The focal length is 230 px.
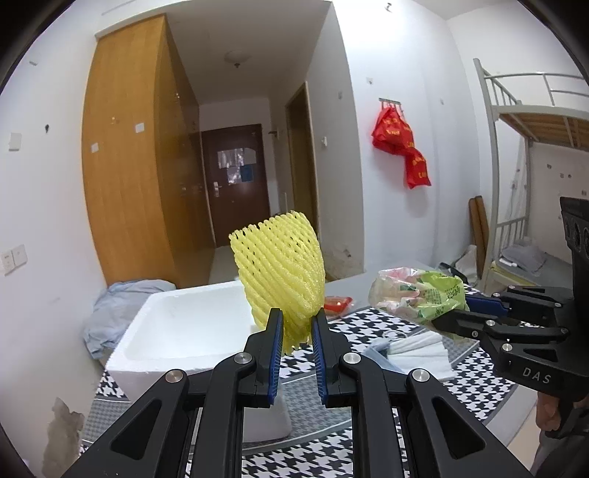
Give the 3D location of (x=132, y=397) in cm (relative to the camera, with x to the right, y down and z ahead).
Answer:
(-17.3, 15.0, 15.6)

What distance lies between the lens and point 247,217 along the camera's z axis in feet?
12.524

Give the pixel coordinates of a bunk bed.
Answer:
(494, 159)

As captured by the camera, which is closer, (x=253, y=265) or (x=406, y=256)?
(x=253, y=265)

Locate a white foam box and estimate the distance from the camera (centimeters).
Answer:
(184,333), 31.4 centimeters

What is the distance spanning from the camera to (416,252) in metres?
1.682

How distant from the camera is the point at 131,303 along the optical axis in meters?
1.026

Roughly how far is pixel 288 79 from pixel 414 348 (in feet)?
9.765

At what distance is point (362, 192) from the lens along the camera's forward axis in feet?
4.606

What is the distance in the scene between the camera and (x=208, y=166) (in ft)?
11.031

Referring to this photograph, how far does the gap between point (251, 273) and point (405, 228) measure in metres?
1.674

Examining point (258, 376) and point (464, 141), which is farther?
point (464, 141)

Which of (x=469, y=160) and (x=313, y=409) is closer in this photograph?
(x=313, y=409)

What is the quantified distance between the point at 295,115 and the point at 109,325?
111.57 inches

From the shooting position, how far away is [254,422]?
199mm

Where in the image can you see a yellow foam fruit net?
(282, 274)

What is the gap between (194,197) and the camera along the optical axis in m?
2.357

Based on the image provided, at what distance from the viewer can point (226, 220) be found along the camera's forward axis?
3.725 m

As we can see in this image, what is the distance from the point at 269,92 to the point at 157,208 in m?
3.038

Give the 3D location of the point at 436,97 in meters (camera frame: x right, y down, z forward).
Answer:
(1.207, -1.371, 1.314)
